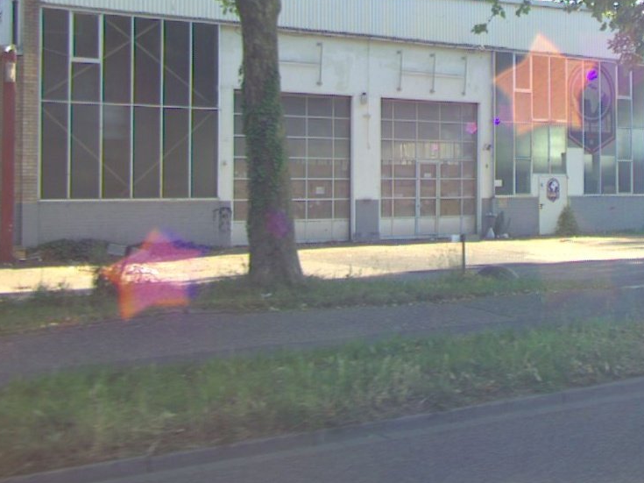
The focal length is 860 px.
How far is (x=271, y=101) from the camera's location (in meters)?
10.4

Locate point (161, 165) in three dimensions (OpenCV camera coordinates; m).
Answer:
(-4.46, -2.09, 24.67)

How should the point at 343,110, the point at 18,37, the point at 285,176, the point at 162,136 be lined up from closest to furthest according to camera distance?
the point at 285,176 → the point at 18,37 → the point at 162,136 → the point at 343,110

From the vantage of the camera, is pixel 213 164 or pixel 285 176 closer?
pixel 285 176

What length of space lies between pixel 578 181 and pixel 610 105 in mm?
3177

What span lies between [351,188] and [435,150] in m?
3.65

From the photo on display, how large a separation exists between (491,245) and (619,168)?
11.7 metres

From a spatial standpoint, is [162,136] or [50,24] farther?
[162,136]

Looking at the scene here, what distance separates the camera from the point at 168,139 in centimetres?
2478

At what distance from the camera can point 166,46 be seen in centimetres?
2794

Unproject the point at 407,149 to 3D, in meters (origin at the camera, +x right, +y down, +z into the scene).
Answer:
(2.91, -2.97, 28.67)

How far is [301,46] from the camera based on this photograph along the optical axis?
86.5ft

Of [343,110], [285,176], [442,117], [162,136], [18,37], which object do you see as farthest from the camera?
[442,117]

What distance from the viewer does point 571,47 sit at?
31.1 m

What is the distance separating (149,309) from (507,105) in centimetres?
2345

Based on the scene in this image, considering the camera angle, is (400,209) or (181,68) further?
(400,209)

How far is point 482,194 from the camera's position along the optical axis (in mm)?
29788

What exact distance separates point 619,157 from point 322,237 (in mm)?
13119

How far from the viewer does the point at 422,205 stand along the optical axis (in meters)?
29.1

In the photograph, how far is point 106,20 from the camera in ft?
78.2

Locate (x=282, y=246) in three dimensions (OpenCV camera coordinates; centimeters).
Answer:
(-45, 5, 1026)

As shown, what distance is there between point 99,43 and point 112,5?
3.46 ft

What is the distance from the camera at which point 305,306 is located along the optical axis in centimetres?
928
